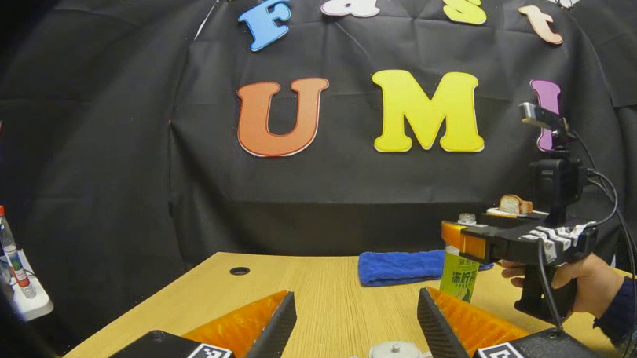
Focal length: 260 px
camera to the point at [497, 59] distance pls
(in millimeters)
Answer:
621 mm, roughly.
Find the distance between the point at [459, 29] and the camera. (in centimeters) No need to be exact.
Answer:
The depth is 66 cm.
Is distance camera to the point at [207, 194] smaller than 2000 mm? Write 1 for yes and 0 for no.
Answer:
1
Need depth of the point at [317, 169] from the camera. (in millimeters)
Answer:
Roughly 714 mm from the viewpoint.
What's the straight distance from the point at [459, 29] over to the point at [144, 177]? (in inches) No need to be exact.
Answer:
49 in
